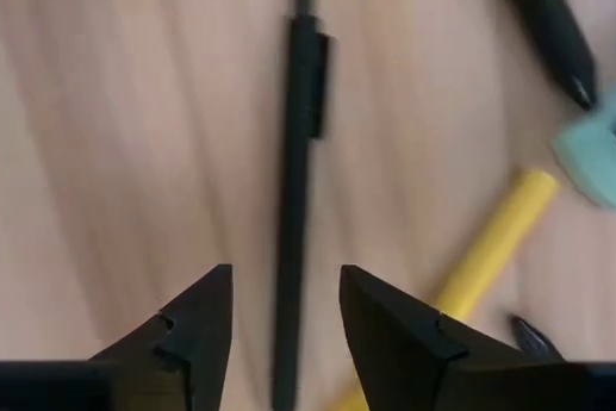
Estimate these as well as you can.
Q1. Laying a cloth over one half of the frame, left or right, which half leaves the teal-and-white block at [608, 138] covered?
A1. right

Q2. Looking through the wrist camera, on which side of the gripper would you find the teal-and-white block at [608, 138]: right or left?
A2. right

Q3. If I poke the right side of the yellow pen at [496, 247], as seen in the image, does it move closer to the black pen at [299, 175]?
A3. yes

Q4. If a pointer moved straight across the picture from left to right, would it pass the black pen at [299, 175] before the yellow pen at [496, 247]?
A4. yes

Q5. Reading the picture upward from its lower edge, which comes last, the teal-and-white block at [608, 138] or the yellow pen at [496, 247]?
A5. the teal-and-white block

